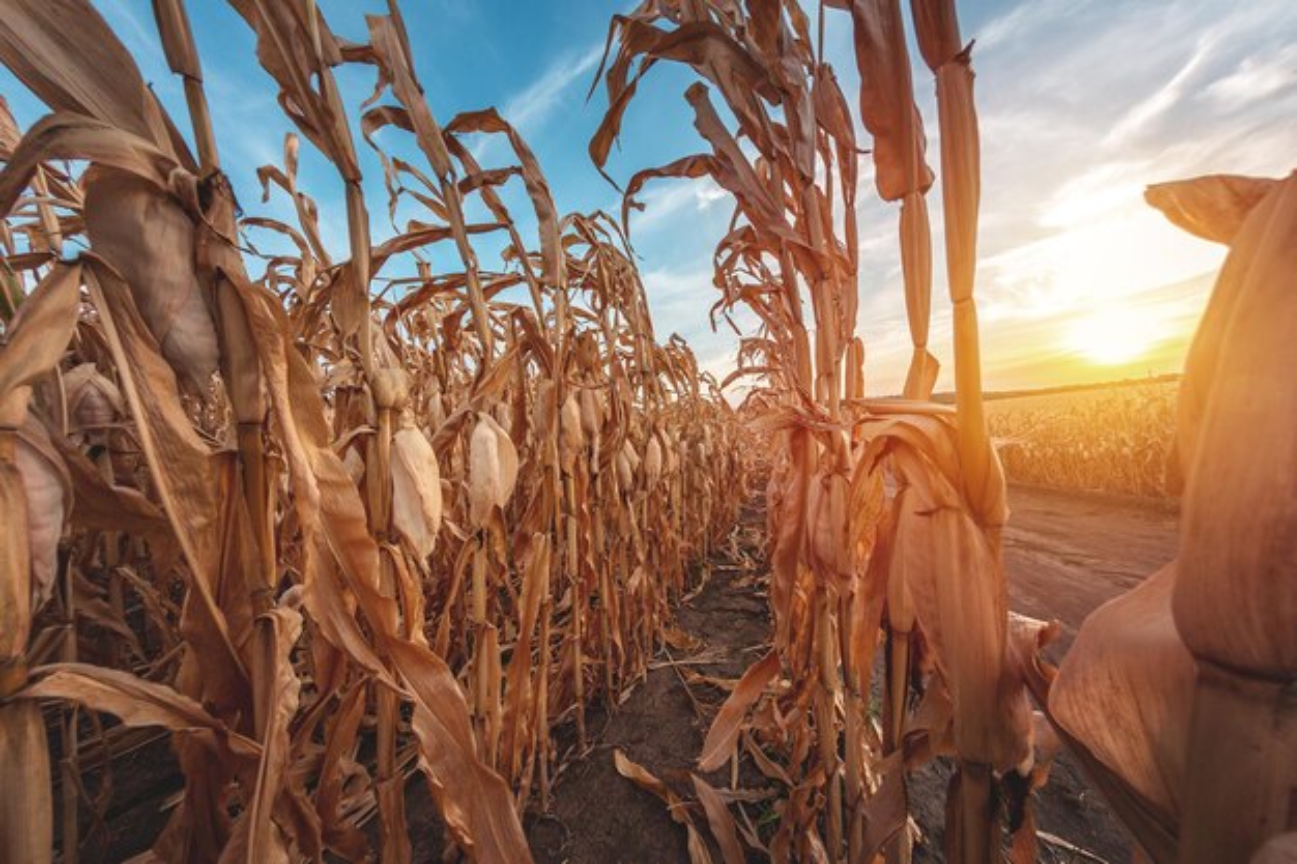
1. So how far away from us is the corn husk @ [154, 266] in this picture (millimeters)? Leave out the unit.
479
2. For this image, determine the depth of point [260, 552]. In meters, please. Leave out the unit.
0.509
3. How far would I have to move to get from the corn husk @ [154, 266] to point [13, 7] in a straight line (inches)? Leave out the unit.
9.5
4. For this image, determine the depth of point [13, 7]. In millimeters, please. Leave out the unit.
461
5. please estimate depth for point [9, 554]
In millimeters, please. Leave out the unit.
440
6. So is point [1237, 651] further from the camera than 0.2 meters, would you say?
yes
